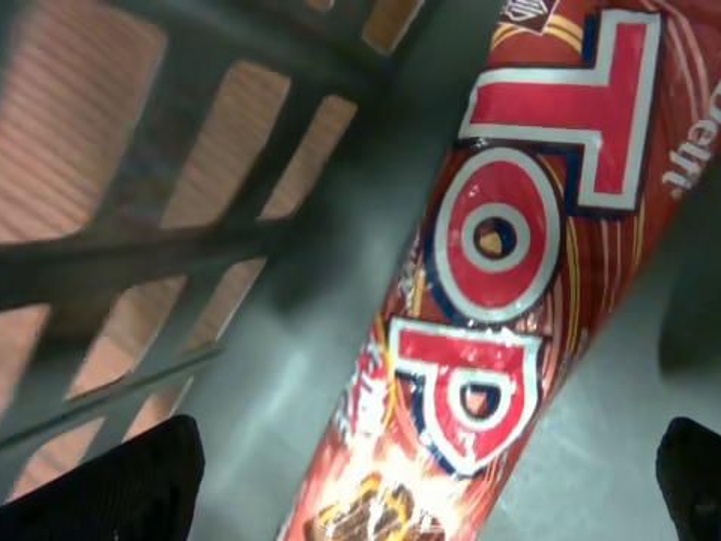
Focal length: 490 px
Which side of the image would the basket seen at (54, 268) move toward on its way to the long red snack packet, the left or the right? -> right
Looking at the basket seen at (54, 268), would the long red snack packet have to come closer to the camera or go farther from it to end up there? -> closer
